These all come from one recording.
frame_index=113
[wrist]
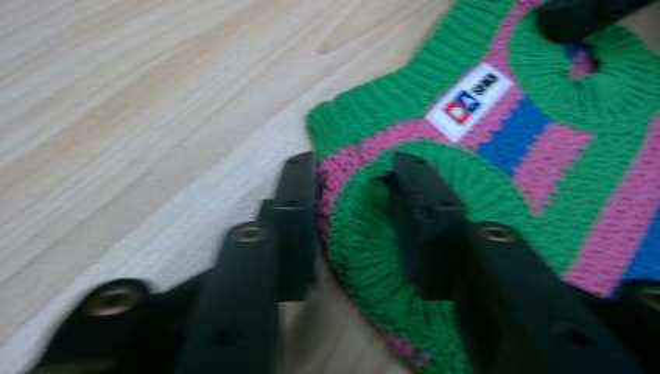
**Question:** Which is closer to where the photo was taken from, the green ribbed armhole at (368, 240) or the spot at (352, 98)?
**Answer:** green ribbed armhole at (368, 240)

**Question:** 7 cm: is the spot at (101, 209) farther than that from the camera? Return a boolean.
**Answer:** True

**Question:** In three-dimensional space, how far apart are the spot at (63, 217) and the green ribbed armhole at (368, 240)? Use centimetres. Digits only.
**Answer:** 9.4

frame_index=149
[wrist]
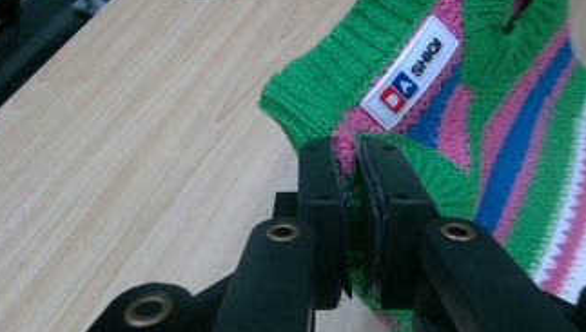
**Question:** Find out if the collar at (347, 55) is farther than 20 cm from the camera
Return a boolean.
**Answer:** False

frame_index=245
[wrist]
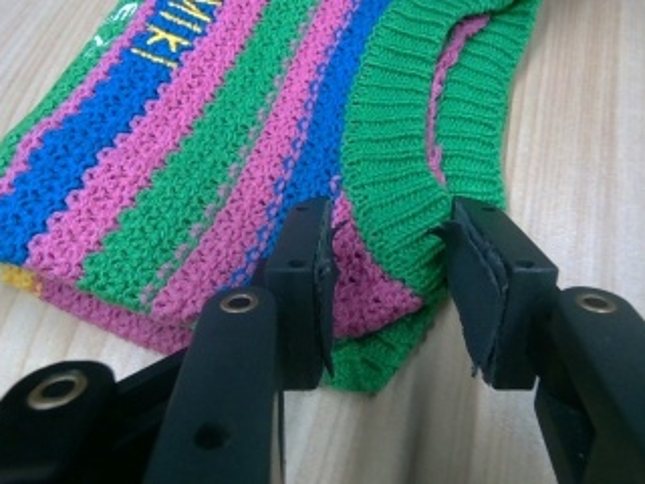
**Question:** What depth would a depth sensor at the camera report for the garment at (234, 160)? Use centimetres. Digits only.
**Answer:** 11.2

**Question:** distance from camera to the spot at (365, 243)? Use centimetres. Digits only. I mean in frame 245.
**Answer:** 9.8

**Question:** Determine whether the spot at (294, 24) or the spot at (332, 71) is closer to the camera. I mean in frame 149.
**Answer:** spot at (332, 71)

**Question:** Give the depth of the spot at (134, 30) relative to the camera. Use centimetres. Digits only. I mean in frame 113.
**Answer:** 13.6

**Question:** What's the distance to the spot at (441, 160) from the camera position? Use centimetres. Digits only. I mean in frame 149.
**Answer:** 12.7

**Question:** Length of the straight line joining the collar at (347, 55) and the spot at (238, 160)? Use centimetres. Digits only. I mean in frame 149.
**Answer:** 12.5

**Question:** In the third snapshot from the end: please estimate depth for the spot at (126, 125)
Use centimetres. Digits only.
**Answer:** 11.9

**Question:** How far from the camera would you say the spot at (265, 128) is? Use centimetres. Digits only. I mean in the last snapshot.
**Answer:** 11.7

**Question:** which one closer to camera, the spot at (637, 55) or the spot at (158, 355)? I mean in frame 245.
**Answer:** spot at (158, 355)

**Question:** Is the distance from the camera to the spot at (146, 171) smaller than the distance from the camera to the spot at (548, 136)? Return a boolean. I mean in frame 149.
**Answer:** False

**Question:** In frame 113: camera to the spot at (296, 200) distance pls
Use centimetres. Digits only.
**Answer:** 7.8

